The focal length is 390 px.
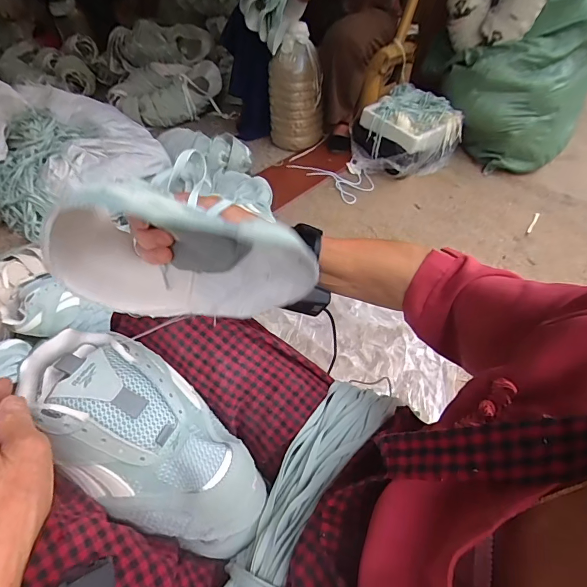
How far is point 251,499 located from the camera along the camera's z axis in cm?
32.6

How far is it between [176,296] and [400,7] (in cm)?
157.9

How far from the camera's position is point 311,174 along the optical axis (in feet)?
4.592

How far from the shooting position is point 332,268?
1.339 ft

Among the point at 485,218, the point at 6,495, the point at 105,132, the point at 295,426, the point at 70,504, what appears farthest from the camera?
the point at 485,218

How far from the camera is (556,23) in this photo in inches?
52.01

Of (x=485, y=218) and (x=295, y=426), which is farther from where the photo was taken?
(x=485, y=218)

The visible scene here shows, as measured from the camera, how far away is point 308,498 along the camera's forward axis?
0.323 meters

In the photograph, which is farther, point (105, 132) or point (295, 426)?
point (105, 132)

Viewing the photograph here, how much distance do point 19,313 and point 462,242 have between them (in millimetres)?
1218

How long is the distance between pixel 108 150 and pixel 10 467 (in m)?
1.095

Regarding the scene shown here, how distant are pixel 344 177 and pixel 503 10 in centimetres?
77.7

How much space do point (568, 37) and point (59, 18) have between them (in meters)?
2.321

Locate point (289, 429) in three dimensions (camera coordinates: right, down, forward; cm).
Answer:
(-0.4, 13.7, 38.9)

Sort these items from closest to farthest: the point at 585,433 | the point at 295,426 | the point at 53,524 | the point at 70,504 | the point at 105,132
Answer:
1. the point at 585,433
2. the point at 53,524
3. the point at 70,504
4. the point at 295,426
5. the point at 105,132

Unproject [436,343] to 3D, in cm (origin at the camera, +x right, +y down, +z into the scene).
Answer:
(15.7, 5.5, 42.4)

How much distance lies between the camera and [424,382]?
2.859 feet

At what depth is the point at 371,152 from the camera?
1439 millimetres

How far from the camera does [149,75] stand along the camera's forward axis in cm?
157.1

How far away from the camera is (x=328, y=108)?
1.455 metres

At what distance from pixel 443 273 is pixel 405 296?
0.046 meters

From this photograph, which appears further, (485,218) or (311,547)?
(485,218)

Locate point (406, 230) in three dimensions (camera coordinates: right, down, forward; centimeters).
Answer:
(36.8, -20.7, 126.6)
